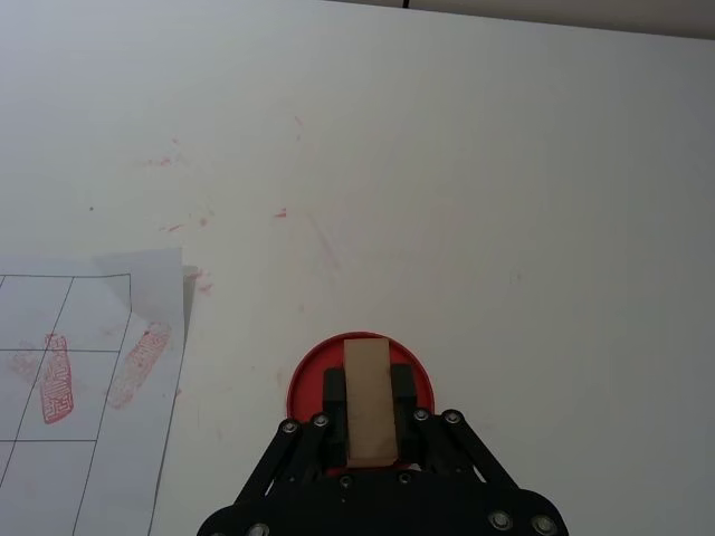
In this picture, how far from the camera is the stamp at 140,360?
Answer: 20.4 cm.
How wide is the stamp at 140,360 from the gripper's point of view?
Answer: 1.4 cm.
